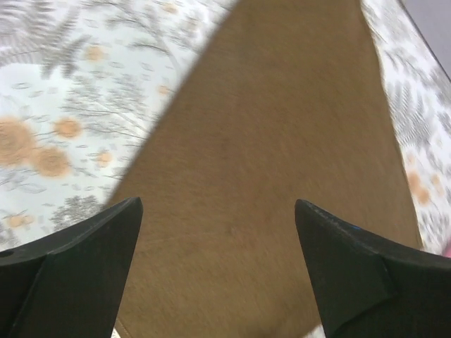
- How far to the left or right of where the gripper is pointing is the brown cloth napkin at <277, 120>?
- Something like 0.076 m to the right.
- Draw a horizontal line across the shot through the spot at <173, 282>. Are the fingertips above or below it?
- The fingertips appear above the spot at <173, 282> in the shot.
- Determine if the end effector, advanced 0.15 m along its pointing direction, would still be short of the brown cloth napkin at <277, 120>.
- Yes.
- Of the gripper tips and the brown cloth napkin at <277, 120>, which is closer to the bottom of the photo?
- The gripper tips are nearer the bottom of the photo than the brown cloth napkin at <277, 120>.
